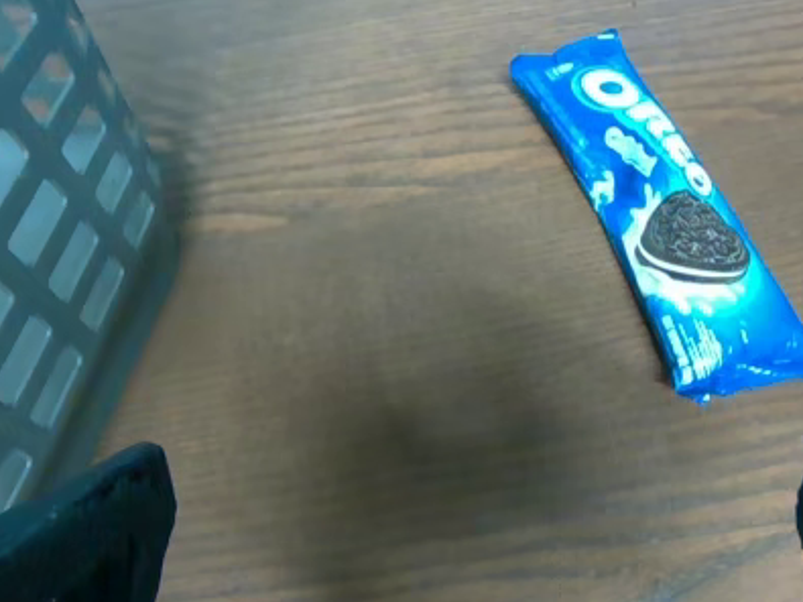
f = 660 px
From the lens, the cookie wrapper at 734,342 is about 24 centimeters away.
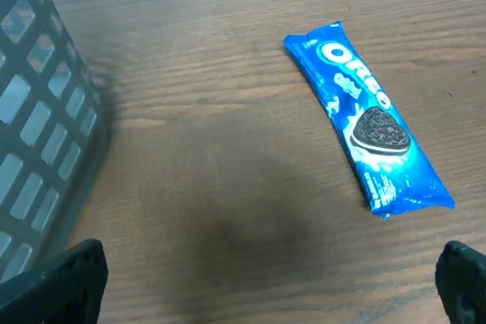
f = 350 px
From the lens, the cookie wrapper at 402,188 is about 24 centimeters away.
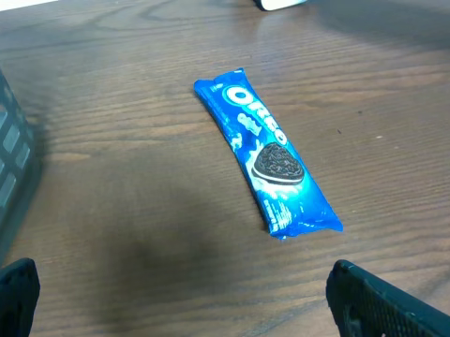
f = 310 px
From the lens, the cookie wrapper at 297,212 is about 24 centimeters away.
